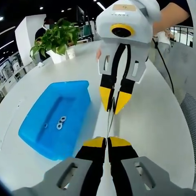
Estimate, in the real 3D scene, the distance from pixel (111, 129) to pixel (53, 42).
58.9 cm
Estimate, in the real 3D scene, the distance from pixel (123, 84) to pixel (75, 149).
14.0 cm
Estimate, in the real 3D scene, the distance from pixel (72, 83) to pixel (49, 60).
87.5 cm
distance camera pixel (111, 129)
14.9 cm
Need the farther of pixel (75, 149) and pixel (53, 42) from the camera.
pixel (53, 42)
